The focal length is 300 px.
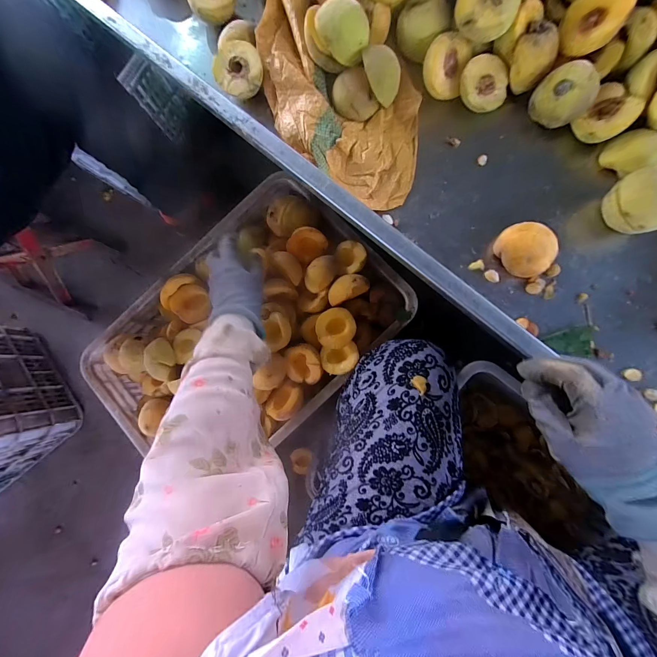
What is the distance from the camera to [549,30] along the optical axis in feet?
1.137

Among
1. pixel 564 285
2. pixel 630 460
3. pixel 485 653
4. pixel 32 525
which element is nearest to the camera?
pixel 485 653

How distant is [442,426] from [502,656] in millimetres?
221

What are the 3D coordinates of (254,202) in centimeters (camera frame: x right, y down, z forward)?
(-13.8, -23.4, 55.4)

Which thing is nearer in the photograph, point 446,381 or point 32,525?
point 446,381

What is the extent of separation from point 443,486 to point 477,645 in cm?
20.6

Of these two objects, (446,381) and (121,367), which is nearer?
(446,381)

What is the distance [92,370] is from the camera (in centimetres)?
55.1

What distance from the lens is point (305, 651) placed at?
14.3cm

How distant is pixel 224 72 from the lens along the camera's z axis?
39.4 cm

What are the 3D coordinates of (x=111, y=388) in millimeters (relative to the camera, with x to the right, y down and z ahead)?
(-411, 114, 562)

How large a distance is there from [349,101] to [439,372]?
368 mm

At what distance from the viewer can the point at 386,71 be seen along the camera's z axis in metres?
0.359

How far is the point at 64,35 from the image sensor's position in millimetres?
501

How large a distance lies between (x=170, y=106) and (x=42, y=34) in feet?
0.907

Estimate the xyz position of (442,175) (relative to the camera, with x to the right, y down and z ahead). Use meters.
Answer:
(0.149, -0.201, 0.390)

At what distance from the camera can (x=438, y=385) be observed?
38.7 cm

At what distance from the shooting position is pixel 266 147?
13.86 inches

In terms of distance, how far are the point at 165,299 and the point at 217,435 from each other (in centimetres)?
34.1

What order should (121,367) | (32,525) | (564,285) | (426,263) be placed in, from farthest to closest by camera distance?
(32,525)
(121,367)
(564,285)
(426,263)

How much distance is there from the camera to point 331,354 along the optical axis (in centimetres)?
50.0

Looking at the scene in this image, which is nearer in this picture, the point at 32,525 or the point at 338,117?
the point at 338,117

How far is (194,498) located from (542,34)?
595 millimetres
